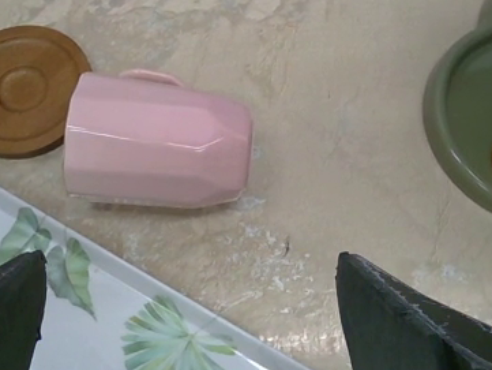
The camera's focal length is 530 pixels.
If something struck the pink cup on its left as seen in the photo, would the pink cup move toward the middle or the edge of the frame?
the middle
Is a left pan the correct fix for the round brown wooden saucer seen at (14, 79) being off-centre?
yes
